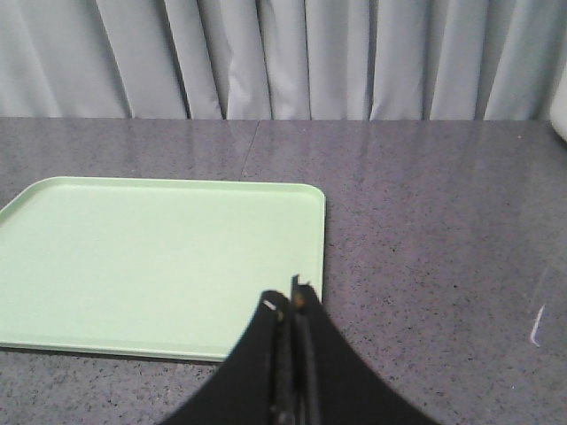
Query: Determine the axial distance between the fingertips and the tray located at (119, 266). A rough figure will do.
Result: roughly 29 cm
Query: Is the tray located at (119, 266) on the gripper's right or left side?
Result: left
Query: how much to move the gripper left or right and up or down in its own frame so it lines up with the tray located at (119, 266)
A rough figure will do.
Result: left: 17 cm and down: 14 cm
